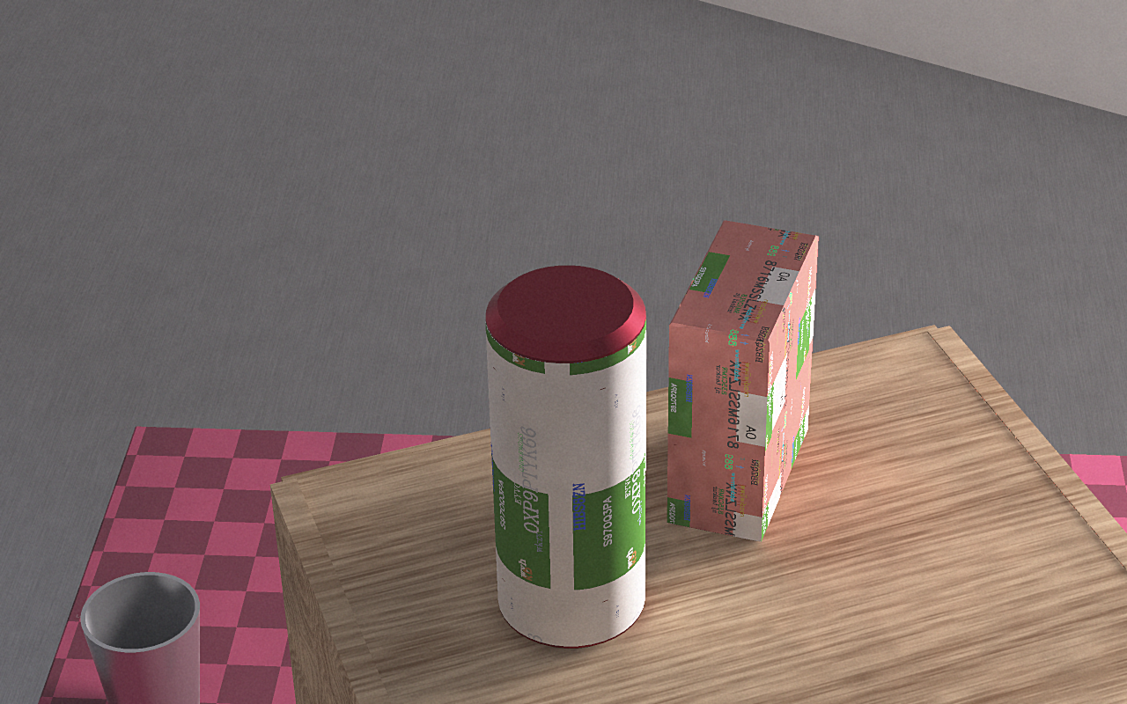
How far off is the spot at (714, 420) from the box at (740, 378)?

0.023 m.

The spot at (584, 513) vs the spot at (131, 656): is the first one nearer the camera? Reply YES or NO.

YES.

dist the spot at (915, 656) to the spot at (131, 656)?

0.761 m.

